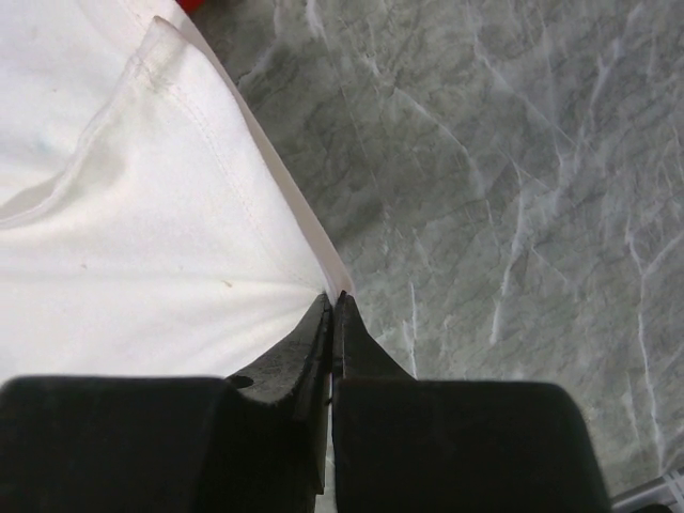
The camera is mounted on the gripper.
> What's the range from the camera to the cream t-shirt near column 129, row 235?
20.7 centimetres
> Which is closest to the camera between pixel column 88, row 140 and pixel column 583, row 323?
pixel column 88, row 140
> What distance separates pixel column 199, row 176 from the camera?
19.7 centimetres
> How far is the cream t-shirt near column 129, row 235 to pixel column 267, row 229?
7.0 centimetres
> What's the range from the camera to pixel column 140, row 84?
18.6 centimetres
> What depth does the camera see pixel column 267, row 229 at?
20.2 centimetres
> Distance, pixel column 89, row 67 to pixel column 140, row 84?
2.4 centimetres
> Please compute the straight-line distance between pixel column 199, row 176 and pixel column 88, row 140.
5.4 centimetres
